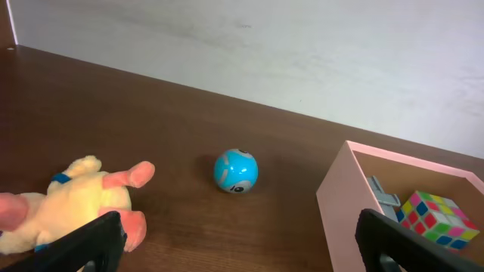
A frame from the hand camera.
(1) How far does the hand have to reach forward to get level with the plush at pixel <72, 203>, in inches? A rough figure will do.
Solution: 3 inches.
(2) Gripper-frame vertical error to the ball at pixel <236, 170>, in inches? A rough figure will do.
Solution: Down 4 inches.
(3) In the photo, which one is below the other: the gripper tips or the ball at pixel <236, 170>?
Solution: The gripper tips.
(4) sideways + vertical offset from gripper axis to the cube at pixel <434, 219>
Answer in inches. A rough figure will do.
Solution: Right 10 inches; down 6 inches.
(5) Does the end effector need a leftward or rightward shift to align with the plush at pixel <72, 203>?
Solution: Left.
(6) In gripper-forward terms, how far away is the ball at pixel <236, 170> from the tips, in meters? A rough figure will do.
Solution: 0.19 meters.
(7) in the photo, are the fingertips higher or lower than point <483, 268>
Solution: Higher.
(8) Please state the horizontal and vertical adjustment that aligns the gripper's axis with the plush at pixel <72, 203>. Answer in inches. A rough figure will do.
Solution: Left 6 inches; down 3 inches.
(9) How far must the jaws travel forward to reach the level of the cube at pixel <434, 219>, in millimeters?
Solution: 162 millimeters.
